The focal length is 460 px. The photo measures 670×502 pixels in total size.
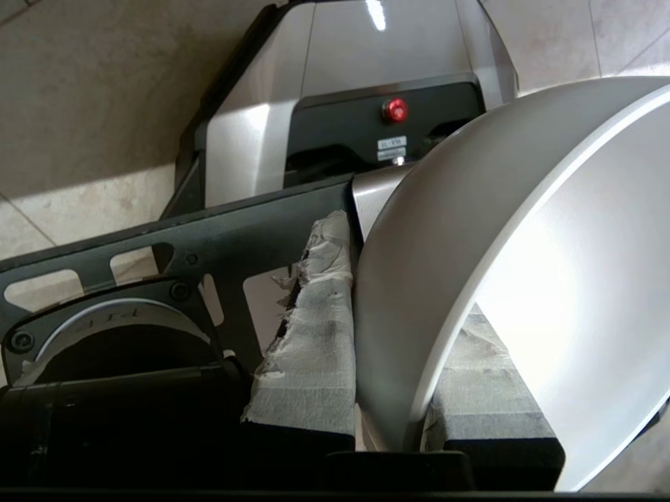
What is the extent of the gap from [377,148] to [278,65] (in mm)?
152

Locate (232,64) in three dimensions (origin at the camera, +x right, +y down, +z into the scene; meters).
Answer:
(-0.107, -0.195, 0.470)

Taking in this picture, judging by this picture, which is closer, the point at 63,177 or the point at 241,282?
the point at 241,282

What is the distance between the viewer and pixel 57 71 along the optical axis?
1.865 ft

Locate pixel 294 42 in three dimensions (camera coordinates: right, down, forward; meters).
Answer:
(-0.041, -0.210, 0.455)

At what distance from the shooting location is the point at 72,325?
0.713 ft

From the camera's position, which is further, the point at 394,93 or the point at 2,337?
the point at 394,93

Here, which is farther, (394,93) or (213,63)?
(213,63)

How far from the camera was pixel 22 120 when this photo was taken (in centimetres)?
56.8

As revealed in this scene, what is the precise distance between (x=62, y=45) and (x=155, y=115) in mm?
133

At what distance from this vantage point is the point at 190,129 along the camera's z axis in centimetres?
48.2

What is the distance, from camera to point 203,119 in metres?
0.462

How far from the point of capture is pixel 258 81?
1.496ft

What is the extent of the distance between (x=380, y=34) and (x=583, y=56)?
2.334ft

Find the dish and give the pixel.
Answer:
(585, 278)

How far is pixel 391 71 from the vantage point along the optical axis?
1.675 feet

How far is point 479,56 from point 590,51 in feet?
1.978

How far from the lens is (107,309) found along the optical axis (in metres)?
0.225
